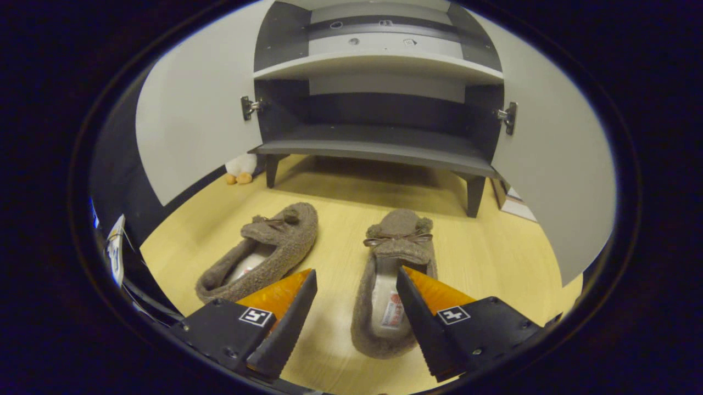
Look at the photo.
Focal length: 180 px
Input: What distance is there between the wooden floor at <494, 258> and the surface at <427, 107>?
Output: 43.3 centimeters
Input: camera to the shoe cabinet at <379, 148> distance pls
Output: 26.6 centimeters
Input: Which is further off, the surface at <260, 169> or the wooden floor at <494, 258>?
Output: the surface at <260, 169>
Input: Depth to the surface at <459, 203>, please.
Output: 32.3 centimeters
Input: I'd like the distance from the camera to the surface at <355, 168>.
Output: 46.2 centimeters
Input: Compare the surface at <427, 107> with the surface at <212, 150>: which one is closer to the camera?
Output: the surface at <212, 150>
